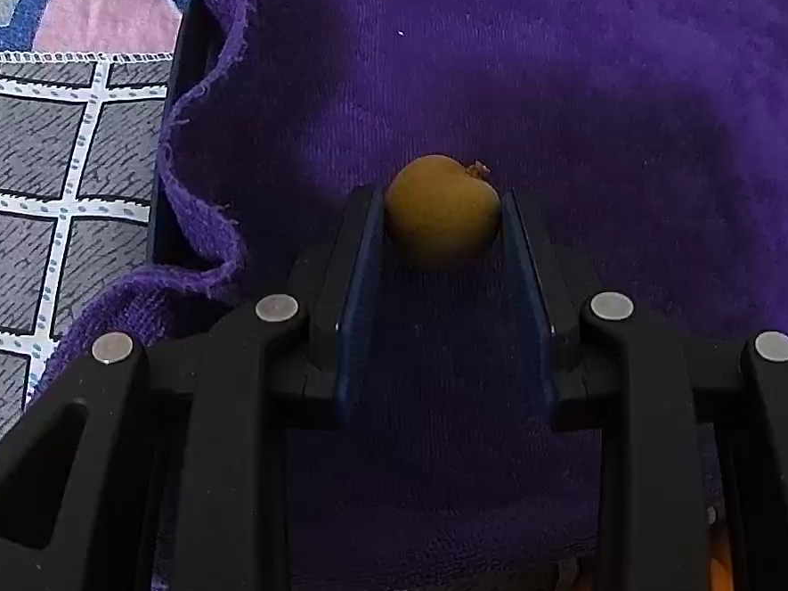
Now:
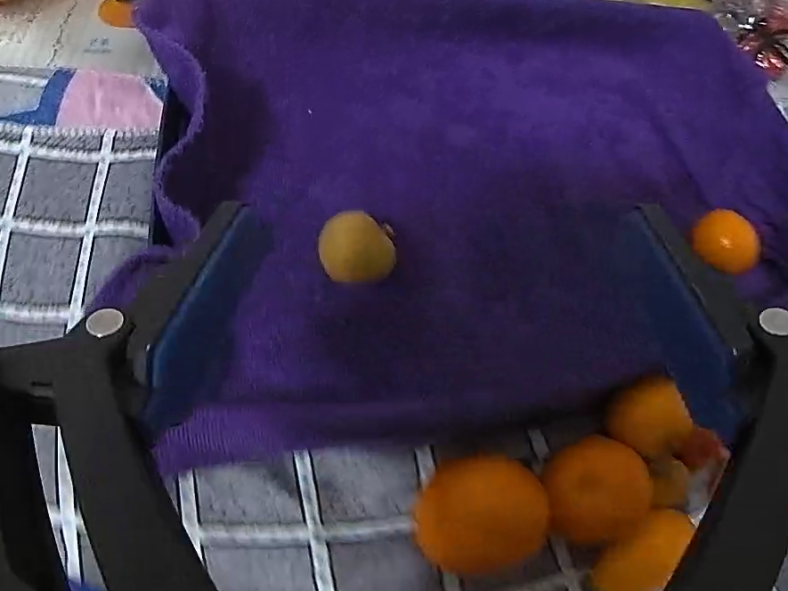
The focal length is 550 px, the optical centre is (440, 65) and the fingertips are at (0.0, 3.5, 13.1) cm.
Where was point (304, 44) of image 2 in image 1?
out of view
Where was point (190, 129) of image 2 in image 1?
[225, 56]
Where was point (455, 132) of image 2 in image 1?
[592, 71]
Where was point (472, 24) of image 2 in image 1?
out of view
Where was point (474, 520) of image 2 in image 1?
out of view
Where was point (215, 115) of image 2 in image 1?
[262, 34]
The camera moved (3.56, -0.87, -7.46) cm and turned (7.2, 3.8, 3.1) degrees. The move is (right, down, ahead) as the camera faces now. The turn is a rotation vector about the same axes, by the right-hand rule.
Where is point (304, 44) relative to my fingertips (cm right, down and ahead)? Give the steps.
In image 1: out of view, so can't triangulate
Depth ≈ 26.8 cm
Right of the camera ≈ -6.8 cm
Down from the camera ≈ -1.0 cm
Offset = (right, down, depth) - fingertips = (-6.8, -1.0, 26.8) - (0.0, 3.5, 13.1) = (-6.8, -4.5, 13.7) cm
Would closing now pinch that exact spot? no
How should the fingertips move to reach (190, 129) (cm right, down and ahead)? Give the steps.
In image 1: (225, 56)
Lens distortion: too large to triangulate
Depth ≈ 18.3 cm
Right of the camera ≈ -9.0 cm
Down from the camera ≈ 2.3 cm
Offset = (right, down, depth) - fingertips = (-9.0, 2.3, 18.3) - (0.0, 3.5, 13.1) = (-9.0, -1.2, 5.2) cm
Would closing now pinch that exact spot? no
